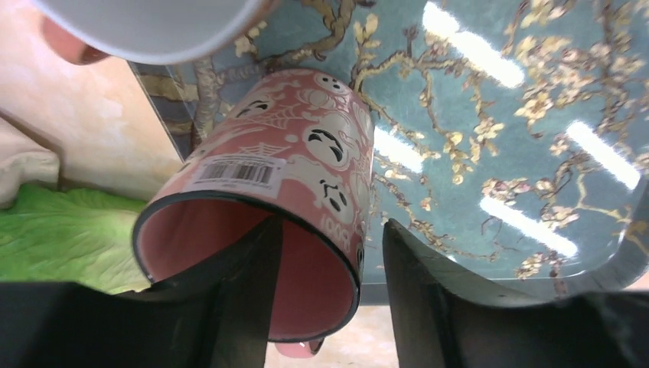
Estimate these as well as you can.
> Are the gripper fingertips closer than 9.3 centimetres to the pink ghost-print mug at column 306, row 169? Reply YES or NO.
YES
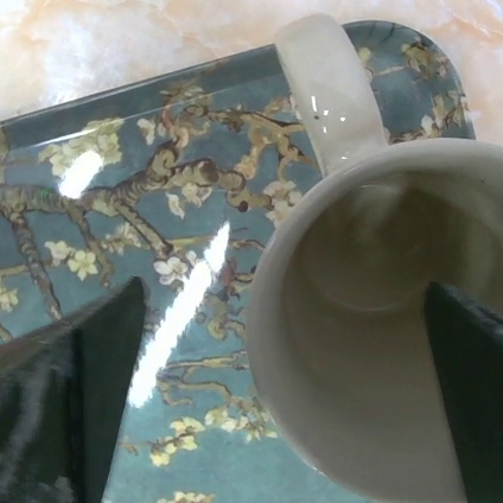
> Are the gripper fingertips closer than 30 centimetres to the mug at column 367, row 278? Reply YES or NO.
YES
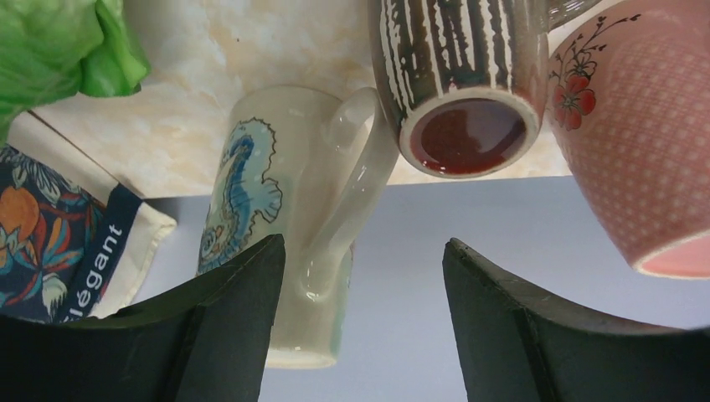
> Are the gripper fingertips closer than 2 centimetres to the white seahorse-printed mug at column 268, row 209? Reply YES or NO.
NO
